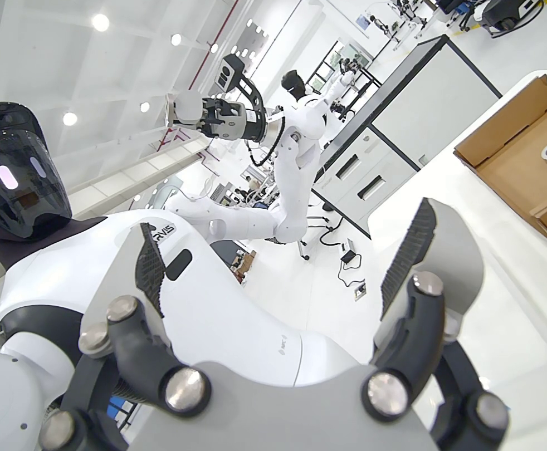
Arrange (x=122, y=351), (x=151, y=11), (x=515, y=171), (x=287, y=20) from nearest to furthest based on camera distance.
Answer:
(x=122, y=351) → (x=515, y=171) → (x=151, y=11) → (x=287, y=20)

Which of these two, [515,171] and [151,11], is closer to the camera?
[515,171]

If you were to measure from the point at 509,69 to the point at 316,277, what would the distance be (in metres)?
2.679

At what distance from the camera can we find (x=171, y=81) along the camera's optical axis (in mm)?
5124

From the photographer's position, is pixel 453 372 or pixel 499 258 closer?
pixel 453 372

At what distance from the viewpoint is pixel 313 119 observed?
523mm

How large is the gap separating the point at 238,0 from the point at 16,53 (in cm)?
403.1

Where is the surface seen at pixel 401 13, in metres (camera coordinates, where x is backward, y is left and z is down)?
(-3.836, -2.019, -3.410)

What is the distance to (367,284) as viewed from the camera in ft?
6.579

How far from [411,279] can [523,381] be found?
349mm

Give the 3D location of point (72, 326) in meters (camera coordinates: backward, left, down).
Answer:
(-0.331, 0.240, 0.120)

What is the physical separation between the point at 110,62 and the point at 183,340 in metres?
4.854

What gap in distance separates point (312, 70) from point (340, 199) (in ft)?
17.057

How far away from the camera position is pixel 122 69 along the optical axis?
13.358 feet

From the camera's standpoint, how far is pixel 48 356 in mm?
314

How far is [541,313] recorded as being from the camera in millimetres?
295

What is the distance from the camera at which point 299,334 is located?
0.539 metres

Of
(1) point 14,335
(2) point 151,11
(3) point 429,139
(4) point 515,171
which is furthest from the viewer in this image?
(2) point 151,11

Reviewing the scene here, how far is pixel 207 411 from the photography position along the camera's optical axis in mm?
59

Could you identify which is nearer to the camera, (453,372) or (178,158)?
(453,372)

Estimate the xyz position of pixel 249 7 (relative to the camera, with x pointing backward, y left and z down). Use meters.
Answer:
(-5.062, 0.539, -4.394)

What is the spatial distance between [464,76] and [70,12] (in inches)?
164.64

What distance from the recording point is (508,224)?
407mm
